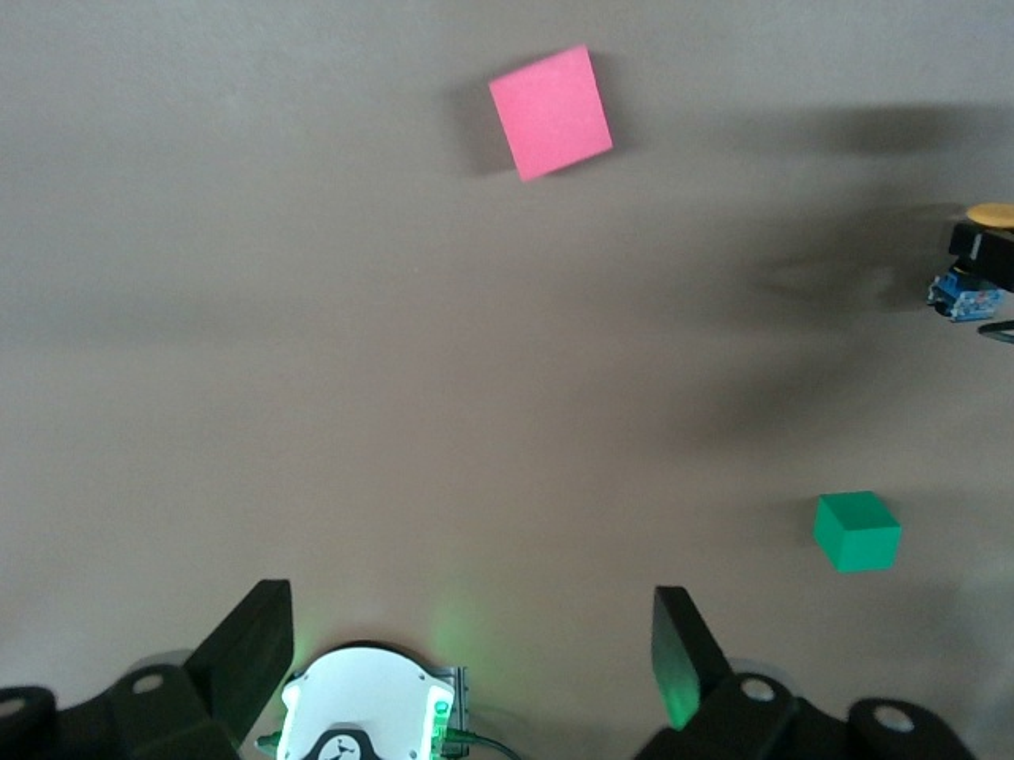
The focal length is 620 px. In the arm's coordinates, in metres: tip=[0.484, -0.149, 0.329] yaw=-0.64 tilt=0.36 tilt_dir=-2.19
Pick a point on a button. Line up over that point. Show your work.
Button: pixel (991, 217)
Going straight down, the gripper lands at: (493, 278)
Gap right in the image ≈ 0.328 m
Gap up in the image ≈ 0.051 m
Image right, in the arm's axes = (cos(yaw), sin(yaw)) = (cos(-0.64), sin(-0.64)) = (0.802, -0.597)
Image up, in the arm's axes = (-sin(yaw), cos(yaw)) = (0.597, 0.802)
Move = gap right × image right + gap up × image up = 0.328 × (0.802, -0.597) + 0.051 × (0.597, 0.802) = (0.294, -0.155) m
Target = tip + move = (0.484, -0.149) + (0.294, -0.155) = (0.778, -0.304) m
Length of the move = √(0.294² + (-0.155)²) = 0.332 m
Lined up already (within 0.02 m)? 0.332 ≥ 0.02, so no
